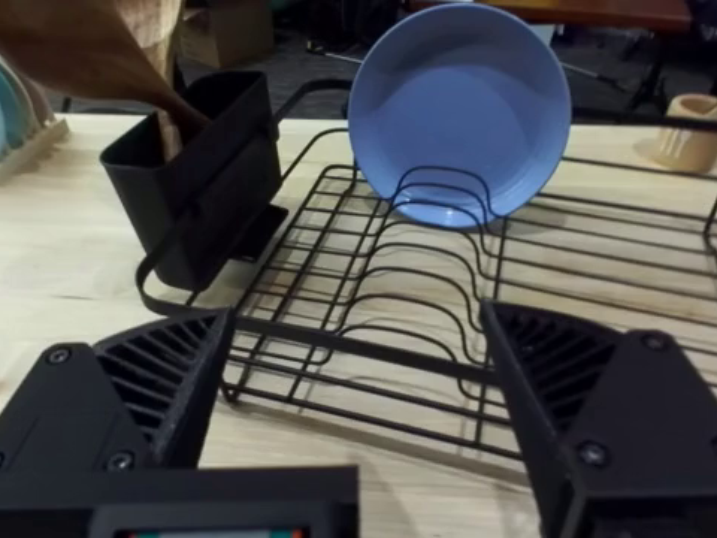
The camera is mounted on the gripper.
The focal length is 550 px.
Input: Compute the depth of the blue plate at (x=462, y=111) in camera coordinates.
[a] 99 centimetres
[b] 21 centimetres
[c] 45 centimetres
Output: [c]
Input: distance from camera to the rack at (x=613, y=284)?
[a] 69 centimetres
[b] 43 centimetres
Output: [b]
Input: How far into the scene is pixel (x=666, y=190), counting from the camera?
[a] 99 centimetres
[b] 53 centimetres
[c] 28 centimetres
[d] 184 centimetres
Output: [b]
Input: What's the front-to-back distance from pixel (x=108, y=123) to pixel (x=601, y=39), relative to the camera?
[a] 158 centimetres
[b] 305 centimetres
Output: [b]
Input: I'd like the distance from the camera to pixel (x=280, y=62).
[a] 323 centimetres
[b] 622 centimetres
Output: [a]
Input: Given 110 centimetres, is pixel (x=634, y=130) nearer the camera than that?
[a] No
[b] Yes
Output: [b]
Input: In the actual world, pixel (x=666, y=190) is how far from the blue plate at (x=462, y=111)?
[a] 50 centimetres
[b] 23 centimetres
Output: [b]
